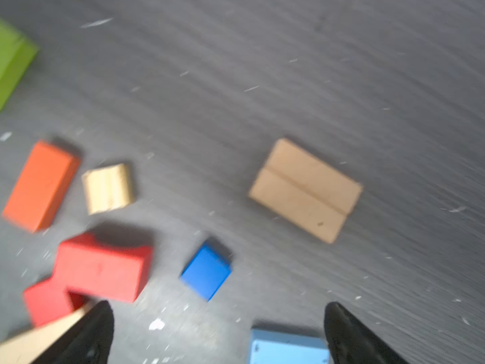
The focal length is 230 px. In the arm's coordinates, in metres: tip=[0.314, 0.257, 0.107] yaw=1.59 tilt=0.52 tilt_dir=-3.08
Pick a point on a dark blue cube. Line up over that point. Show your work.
Dark blue cube: pixel (207, 270)
Where the gripper would land: (223, 256)
Offset right in the image ≈ -0.012 m
Offset up in the image ≈ -0.009 m
Image right, in the arm's axes = (cos(yaw), sin(yaw)) = (cos(1.59), sin(1.59)) = (-0.019, 1.000)
Image up, in the arm's axes = (-sin(yaw), cos(yaw)) = (-1.000, -0.019)
Move = offset right × image right + offset up × image up = -0.012 × (-0.019, 1.000) + (-0.009) × (-1.000, -0.019) = (0.009, -0.012) m
Goal = tip + move = (0.314, 0.257) + (0.009, -0.012) = (0.323, 0.245) m
Length of the move = √(0.009² + (-0.012)²) = 0.015 m
Lined up to begin with (within 0.02 m)? 0.015 < 0.02, so yes
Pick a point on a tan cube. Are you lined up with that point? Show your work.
Tan cube: pixel (106, 182)
Where the gripper would land: (223, 256)
Offset right in the image ≈ -0.089 m
Offset up in the image ≈ 0.055 m
Image right, in the arm's axes = (cos(yaw), sin(yaw)) = (cos(1.59), sin(1.59)) = (-0.019, 1.000)
Image up, in the arm's axes = (-sin(yaw), cos(yaw)) = (-1.000, -0.019)
Move = offset right × image right + offset up × image up = -0.089 × (-0.019, 1.000) + 0.055 × (-1.000, -0.019) = (-0.053, -0.090) m
Goal = tip + move = (0.314, 0.257) + (-0.053, -0.090) = (0.261, 0.167) m
Length of the move = √((-0.053)² + (-0.090)²) = 0.104 m
Lined up (within 0.02 m)? 0.104 ≥ 0.02, so no
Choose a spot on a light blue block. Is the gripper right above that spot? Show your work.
Light blue block: pixel (288, 359)
Where the gripper would land: (223, 256)
Offset right in the image ≈ 0.050 m
Offset up in the image ≈ -0.073 m
Image right, in the arm's axes = (cos(yaw), sin(yaw)) = (cos(1.59), sin(1.59)) = (-0.019, 1.000)
Image up, in the arm's axes = (-sin(yaw), cos(yaw)) = (-1.000, -0.019)
Move = offset right × image right + offset up × image up = 0.050 × (-0.019, 1.000) + (-0.073) × (-1.000, -0.019) = (0.072, 0.051) m
Goal = tip + move = (0.314, 0.257) + (0.072, 0.051) = (0.386, 0.308) m
Length of the move = √(0.072² + 0.051²) = 0.088 m
Lined up (within 0.02 m)? 0.088 ≥ 0.02, so no
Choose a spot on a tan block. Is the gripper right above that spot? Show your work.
Tan block: pixel (19, 350)
Where the gripper would land: (223, 256)
Offset right in the image ≈ -0.155 m
Offset up in the image ≈ -0.065 m
Image right, in the arm's axes = (cos(yaw), sin(yaw)) = (cos(1.59), sin(1.59)) = (-0.019, 1.000)
Image up, in the arm's axes = (-sin(yaw), cos(yaw)) = (-1.000, -0.019)
Move = offset right × image right + offset up × image up = -0.155 × (-0.019, 1.000) + (-0.065) × (-1.000, -0.019) = (0.068, -0.154) m
Goal = tip + move = (0.314, 0.257) + (0.068, -0.154) = (0.382, 0.103) m
Length of the move = √(0.068² + (-0.154)²) = 0.168 m
Lined up (within 0.02 m)? 0.168 ≥ 0.02, so no
